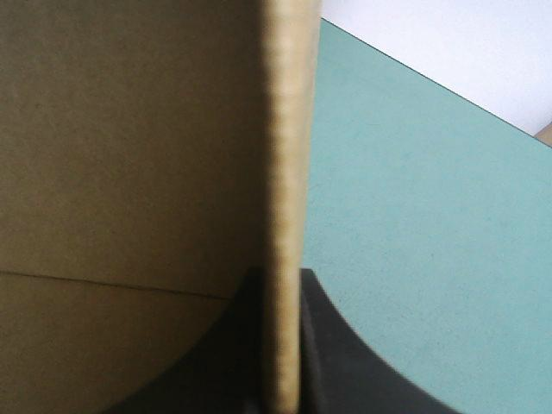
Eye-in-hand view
Quick one: depth of the spot at x=379, y=181?
A. 41 inches
B. 19 inches
B
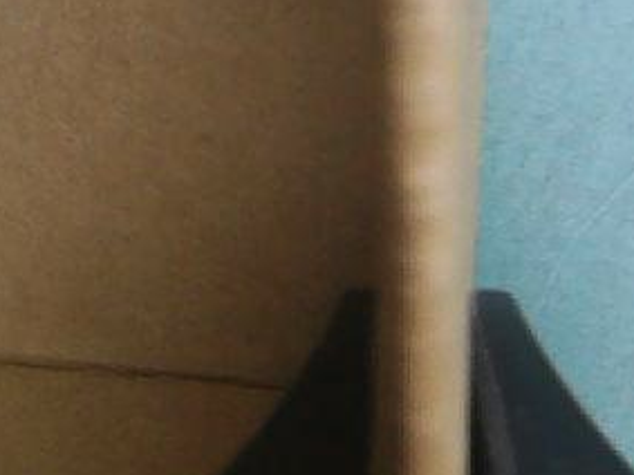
Quick one: depth of the spot at x=601, y=95?
A. 12 inches
B. 22 inches
A
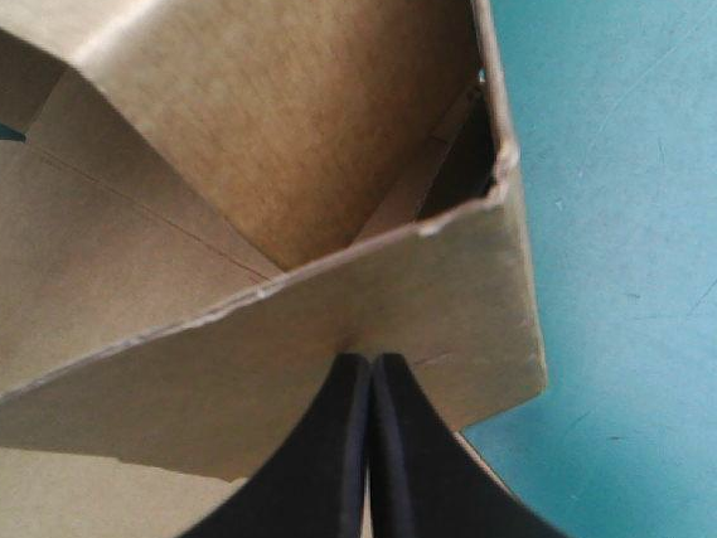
Quick one: depth of the spot at x=558, y=271?
A. 10 inches
B. 7 inches
C. 16 inches
D. 25 inches
A
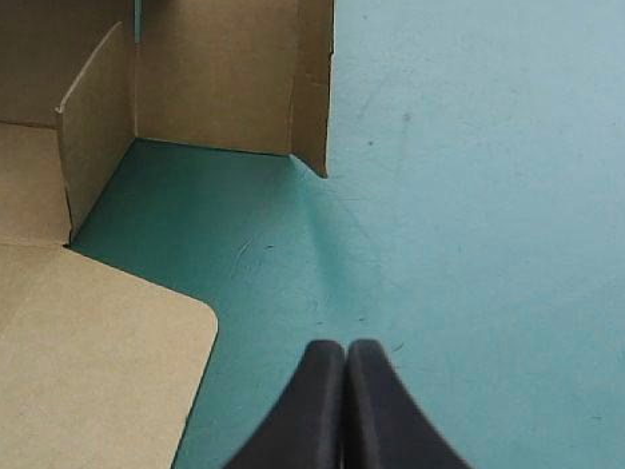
Quick one: depth of the spot at x=146, y=344?
A. 19 inches
B. 5 inches
C. 8 inches
D. 12 inches
D
